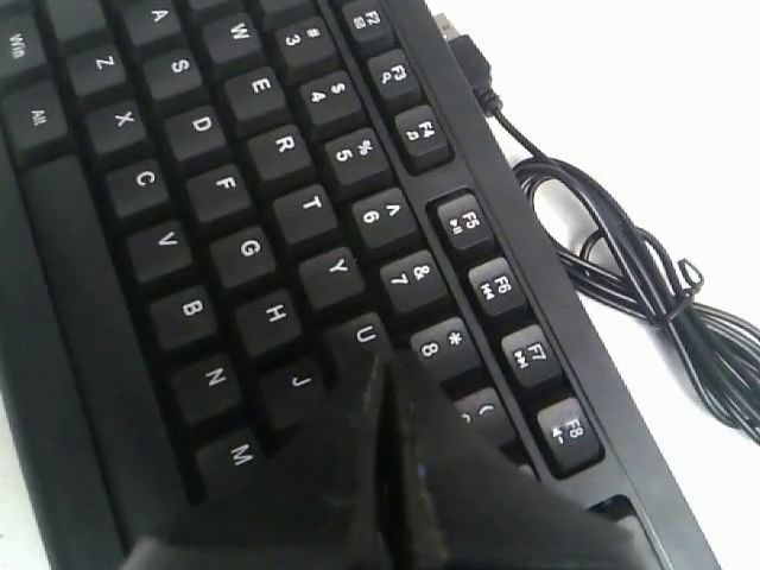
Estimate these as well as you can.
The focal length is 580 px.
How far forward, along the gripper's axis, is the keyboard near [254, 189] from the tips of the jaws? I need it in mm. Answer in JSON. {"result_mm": 53}
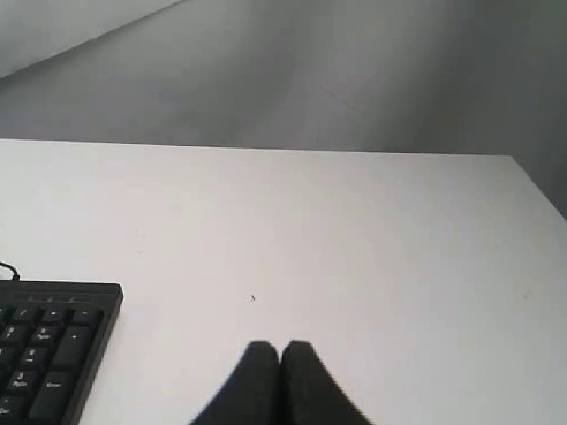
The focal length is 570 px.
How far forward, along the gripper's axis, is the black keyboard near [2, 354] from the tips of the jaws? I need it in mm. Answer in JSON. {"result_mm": 197}
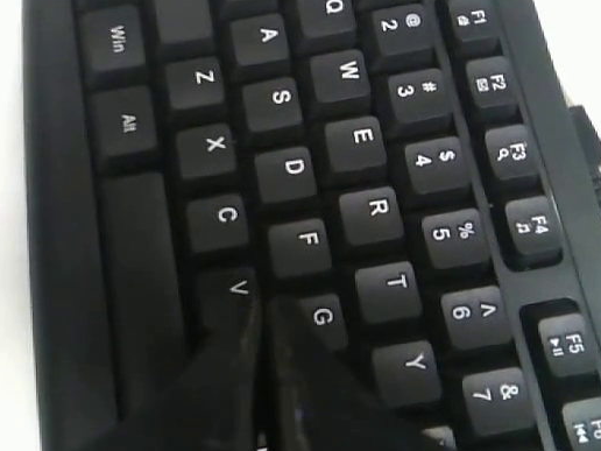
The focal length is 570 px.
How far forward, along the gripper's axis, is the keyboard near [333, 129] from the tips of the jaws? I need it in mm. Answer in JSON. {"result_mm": 43}
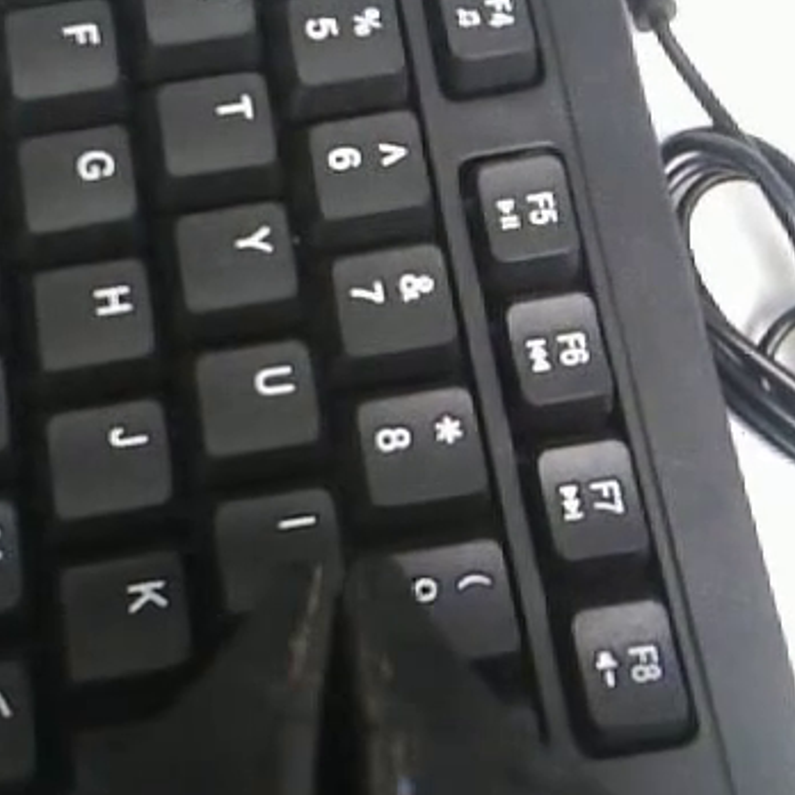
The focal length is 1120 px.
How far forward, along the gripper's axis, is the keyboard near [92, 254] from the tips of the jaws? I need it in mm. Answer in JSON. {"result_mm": 41}
